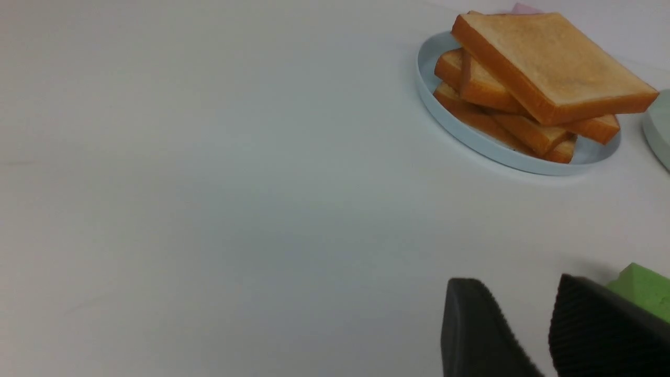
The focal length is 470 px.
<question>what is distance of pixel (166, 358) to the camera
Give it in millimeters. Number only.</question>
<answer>203</answer>
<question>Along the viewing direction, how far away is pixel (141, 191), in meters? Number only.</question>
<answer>0.260</answer>
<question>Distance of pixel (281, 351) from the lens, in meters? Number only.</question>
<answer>0.218</answer>
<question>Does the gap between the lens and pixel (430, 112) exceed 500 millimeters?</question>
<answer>Nope</answer>
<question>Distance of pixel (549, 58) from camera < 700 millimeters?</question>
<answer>Yep</answer>
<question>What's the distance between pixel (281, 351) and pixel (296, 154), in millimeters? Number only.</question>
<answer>136</answer>
